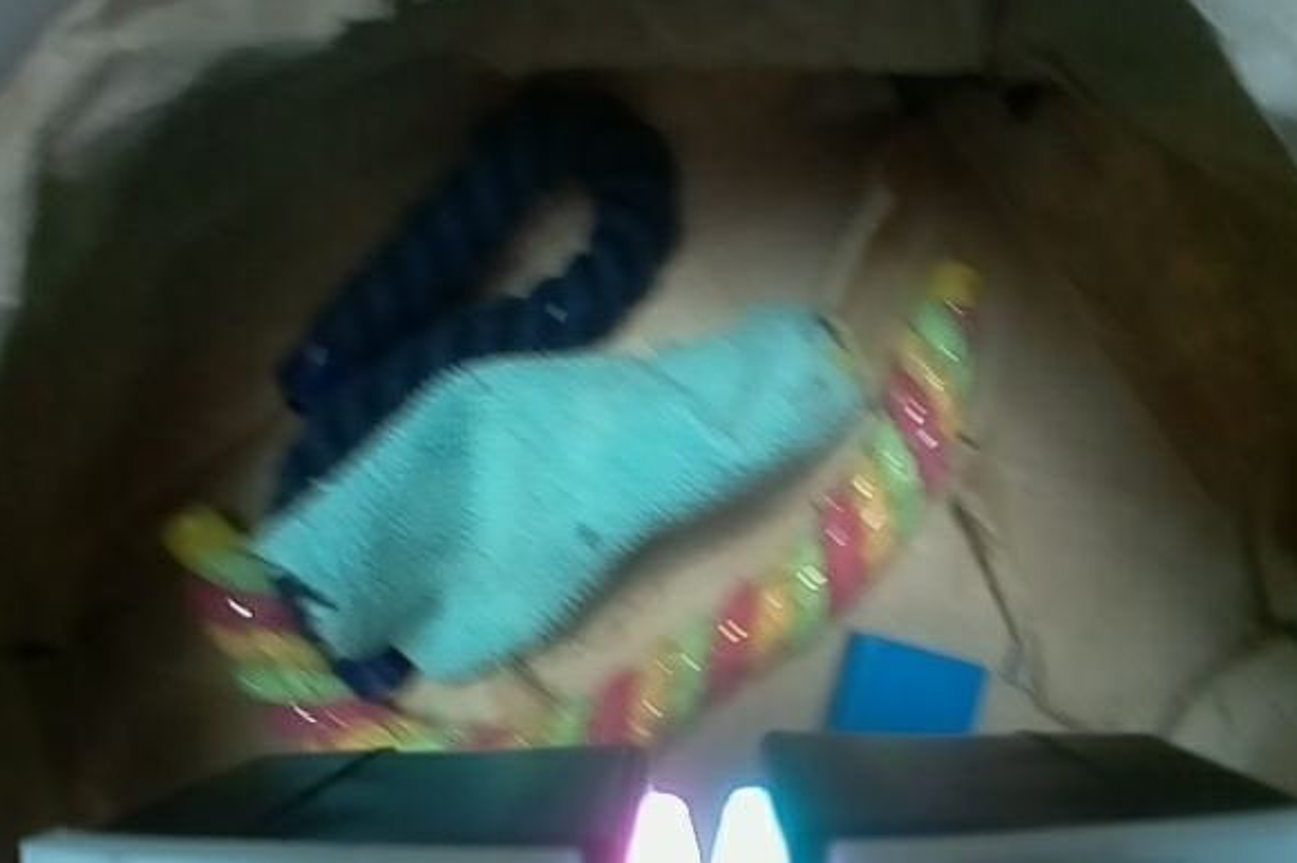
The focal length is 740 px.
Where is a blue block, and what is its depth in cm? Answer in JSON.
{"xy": [897, 685], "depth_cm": 17.5}
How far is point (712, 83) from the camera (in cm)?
18.2
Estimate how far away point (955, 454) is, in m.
0.18
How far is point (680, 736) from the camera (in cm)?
17.5
